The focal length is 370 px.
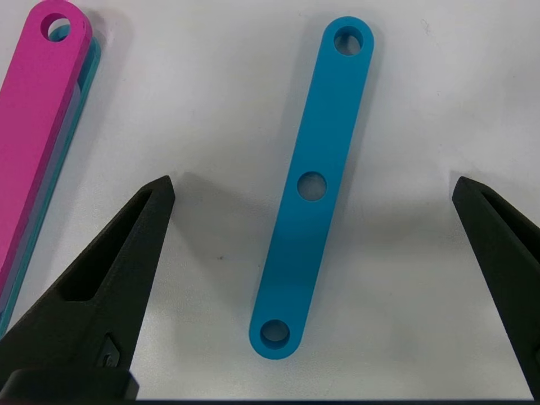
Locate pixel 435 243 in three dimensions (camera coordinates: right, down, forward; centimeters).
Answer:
(5.5, 1.4, 11.9)

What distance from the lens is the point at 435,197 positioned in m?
0.119

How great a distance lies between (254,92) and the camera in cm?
12.0

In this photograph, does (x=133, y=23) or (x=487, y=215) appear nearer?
(x=487, y=215)

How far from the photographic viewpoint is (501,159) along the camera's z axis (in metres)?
0.119

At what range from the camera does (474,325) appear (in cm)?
11.8

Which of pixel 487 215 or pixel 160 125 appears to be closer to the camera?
pixel 487 215

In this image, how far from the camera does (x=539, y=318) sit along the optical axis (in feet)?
0.257

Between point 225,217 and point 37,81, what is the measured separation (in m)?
0.071

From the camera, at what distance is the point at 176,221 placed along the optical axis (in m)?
0.120

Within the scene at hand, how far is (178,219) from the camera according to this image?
0.120m

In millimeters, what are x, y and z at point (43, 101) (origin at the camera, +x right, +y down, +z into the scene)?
(-69, -31, 115)

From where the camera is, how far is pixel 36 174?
4.53 inches

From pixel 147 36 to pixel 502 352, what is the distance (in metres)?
0.157

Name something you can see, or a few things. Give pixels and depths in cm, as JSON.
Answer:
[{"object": "loose blue strip", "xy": [314, 185], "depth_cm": 11.8}]

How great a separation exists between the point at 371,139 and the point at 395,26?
0.127ft

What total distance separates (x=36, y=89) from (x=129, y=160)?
0.034 m
